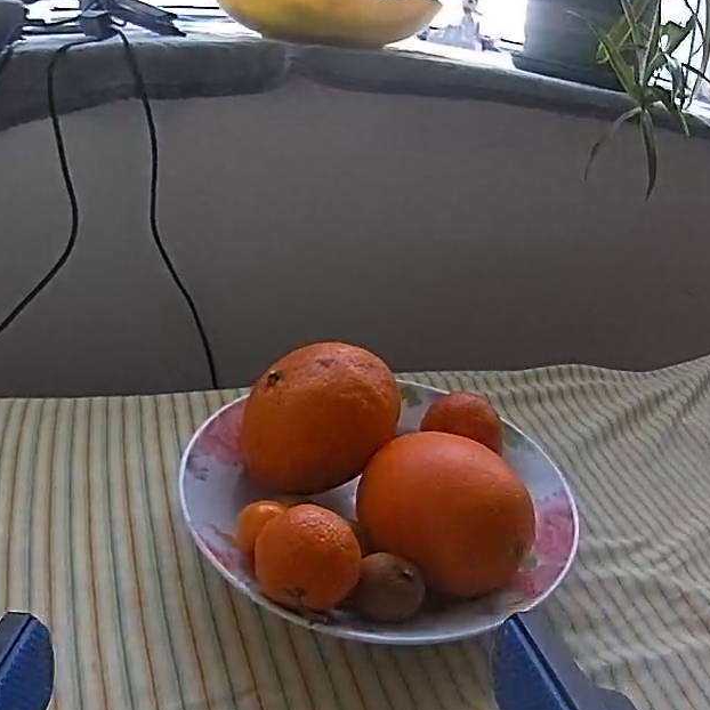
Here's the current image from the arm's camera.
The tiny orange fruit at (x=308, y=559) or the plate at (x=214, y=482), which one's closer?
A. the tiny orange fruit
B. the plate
A

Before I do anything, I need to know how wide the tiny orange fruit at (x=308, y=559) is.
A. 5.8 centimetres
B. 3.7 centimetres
B

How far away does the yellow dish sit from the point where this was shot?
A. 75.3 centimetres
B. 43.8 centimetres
B

